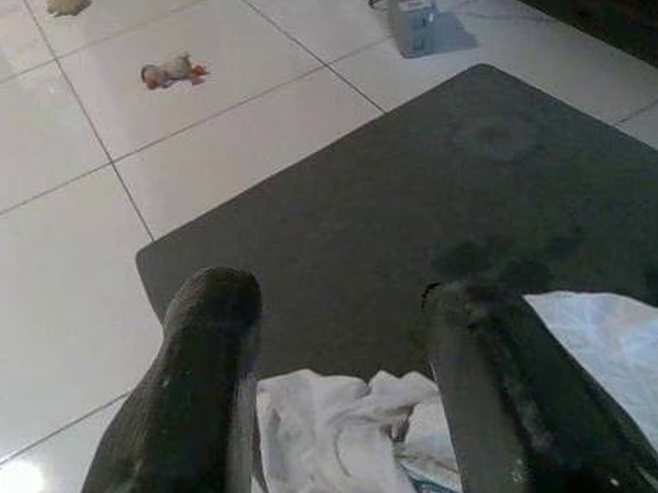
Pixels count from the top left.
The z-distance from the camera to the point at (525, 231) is 0.59 metres.
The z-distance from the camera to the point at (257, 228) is 0.63 metres.
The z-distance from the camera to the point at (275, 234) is 0.62 metres.
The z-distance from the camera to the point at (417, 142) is 0.69 metres.
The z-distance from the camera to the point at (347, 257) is 0.59 metres.
